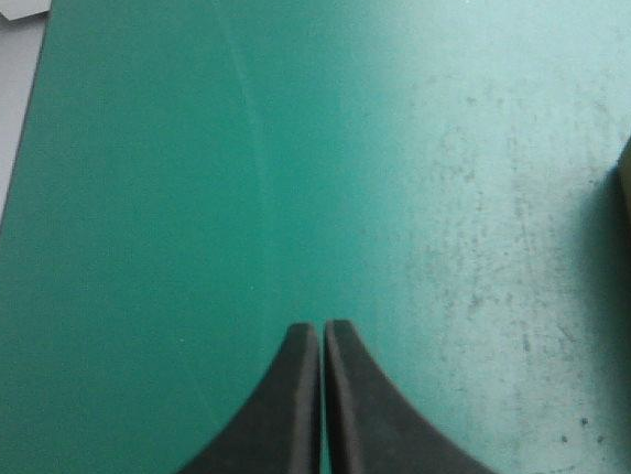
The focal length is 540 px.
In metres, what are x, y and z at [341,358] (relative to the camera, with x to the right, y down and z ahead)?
(0.005, 0.022, 0.098)

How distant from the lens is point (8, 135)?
394 millimetres

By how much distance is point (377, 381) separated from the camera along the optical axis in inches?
3.55

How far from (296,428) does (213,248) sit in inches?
9.61

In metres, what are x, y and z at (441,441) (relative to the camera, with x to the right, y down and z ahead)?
(0.017, 0.027, 0.073)

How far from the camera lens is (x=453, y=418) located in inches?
10.26

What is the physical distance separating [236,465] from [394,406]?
0.086ft

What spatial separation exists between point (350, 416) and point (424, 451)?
1.3 centimetres

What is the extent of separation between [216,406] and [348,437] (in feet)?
0.742

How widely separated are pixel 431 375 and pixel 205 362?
0.387ft

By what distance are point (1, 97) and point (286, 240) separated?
0.861 feet

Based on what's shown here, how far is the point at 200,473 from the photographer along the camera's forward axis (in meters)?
0.067

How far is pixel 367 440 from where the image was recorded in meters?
0.074

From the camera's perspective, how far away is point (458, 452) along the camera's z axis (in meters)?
0.071

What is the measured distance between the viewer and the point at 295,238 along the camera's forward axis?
0.307 metres

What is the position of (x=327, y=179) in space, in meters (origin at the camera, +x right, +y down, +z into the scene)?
(0.007, -0.034, 0.318)

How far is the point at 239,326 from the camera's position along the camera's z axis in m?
0.297

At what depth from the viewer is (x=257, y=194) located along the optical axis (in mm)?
321
